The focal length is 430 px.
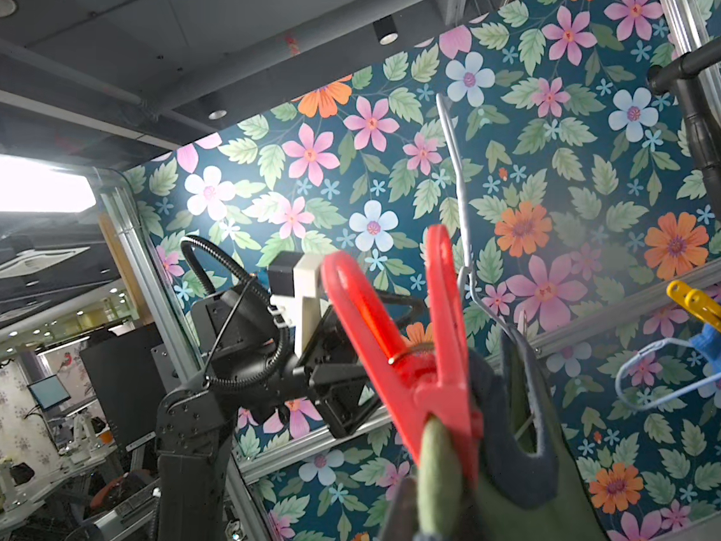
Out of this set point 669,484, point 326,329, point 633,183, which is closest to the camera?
point 326,329

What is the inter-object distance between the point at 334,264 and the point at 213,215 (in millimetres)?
751

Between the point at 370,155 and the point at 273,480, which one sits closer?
the point at 370,155

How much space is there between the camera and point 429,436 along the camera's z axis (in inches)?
3.39

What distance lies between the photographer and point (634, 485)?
756mm

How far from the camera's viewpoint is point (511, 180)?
727 millimetres

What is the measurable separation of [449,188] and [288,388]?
460 mm

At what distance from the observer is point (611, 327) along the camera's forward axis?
710 mm

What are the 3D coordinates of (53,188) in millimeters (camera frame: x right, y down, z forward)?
(-410, -105, 650)

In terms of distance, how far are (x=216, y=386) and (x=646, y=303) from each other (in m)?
0.685

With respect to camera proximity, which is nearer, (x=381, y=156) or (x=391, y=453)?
(x=381, y=156)

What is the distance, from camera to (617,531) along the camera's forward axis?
771 millimetres

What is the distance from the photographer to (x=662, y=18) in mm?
652

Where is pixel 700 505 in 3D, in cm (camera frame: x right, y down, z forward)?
(64.2, 41.6, 73.7)

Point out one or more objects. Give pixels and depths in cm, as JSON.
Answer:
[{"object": "red clothespin", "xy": [420, 359], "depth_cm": 9.7}]

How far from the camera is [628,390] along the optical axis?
2.428ft

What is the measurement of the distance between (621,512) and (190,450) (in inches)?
30.55

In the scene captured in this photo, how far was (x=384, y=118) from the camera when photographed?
0.754 m
